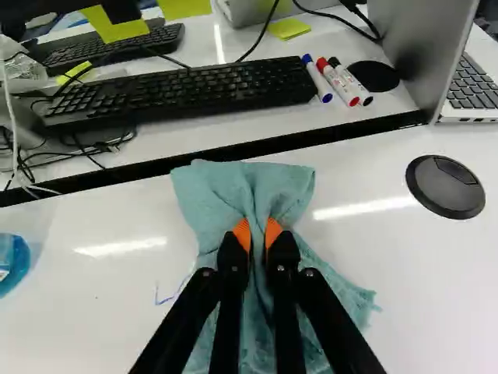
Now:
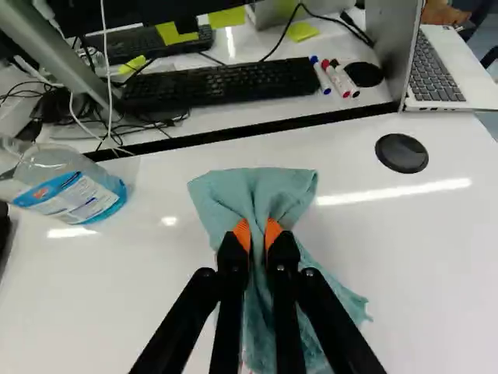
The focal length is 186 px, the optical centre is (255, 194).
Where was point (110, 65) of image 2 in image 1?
[50, 76]
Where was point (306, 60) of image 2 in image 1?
[296, 59]
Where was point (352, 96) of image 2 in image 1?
[363, 103]
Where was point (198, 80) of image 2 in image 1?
[149, 87]
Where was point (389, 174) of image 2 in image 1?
[434, 221]
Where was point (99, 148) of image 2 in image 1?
[8, 187]
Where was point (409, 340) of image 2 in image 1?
out of view
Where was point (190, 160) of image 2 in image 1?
[128, 203]
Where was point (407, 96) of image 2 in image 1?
[443, 103]
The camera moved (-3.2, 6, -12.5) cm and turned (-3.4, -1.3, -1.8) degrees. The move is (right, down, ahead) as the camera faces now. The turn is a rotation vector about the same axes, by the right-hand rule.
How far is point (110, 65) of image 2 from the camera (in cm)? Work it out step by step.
In image 1: (50, 76)
Lens distortion: too large to triangulate
Depth ≈ 51.8 cm
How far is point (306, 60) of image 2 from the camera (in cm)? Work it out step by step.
In image 1: (296, 59)
Lens distortion: small
With the camera's turn undone = (296, 59) rotated by (3.4, 1.3, 1.8) degrees = (307, 42)
Disparity in y = 42 − 60 = -18 px
Pixels from centre = 42 − 194 = -152 px
Depth = (focal length × move down − pixels from centre × move ahead) ÷ disparity = (186 × 6 − (-152) × (-12.5)) ÷ (-18) = (1116 − 1900) ÷ (-18) = -784 ÷ (-18) = 43.6 cm
